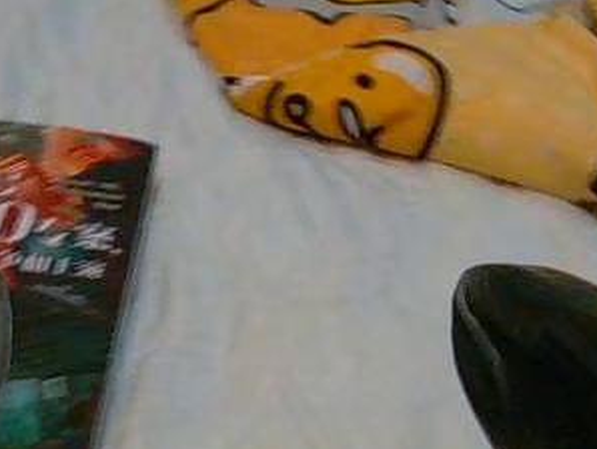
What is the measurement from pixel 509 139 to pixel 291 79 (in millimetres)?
118

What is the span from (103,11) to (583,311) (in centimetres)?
49.1

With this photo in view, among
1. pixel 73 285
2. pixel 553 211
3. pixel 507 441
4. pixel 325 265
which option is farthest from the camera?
pixel 553 211

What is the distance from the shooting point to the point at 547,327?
85 mm

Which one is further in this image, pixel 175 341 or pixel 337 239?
pixel 337 239

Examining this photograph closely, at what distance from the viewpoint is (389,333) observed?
0.34 metres

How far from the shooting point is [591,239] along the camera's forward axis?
41.3 centimetres

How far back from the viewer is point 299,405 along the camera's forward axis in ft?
0.98

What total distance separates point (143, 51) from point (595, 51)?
0.27 meters

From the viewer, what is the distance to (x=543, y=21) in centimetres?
54.3

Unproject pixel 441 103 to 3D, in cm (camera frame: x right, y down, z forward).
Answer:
(7.3, -6.3, 43.9)

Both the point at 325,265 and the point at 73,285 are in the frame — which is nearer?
the point at 73,285

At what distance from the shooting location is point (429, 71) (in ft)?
1.47

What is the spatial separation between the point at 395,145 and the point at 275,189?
7.9 centimetres

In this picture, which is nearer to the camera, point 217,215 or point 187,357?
point 187,357

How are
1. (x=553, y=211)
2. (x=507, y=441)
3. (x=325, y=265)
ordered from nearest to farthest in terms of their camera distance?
1. (x=507, y=441)
2. (x=325, y=265)
3. (x=553, y=211)

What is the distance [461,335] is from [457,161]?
1.122 feet

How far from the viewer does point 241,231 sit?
368 millimetres

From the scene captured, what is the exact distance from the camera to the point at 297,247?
0.37 metres

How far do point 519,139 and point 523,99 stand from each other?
0.087ft

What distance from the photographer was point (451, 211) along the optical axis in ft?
1.35

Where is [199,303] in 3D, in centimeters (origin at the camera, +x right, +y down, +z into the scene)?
(-4.0, 3.2, 32.6)

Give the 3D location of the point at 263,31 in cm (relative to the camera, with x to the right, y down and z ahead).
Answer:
(-2.3, -12.0, 50.9)
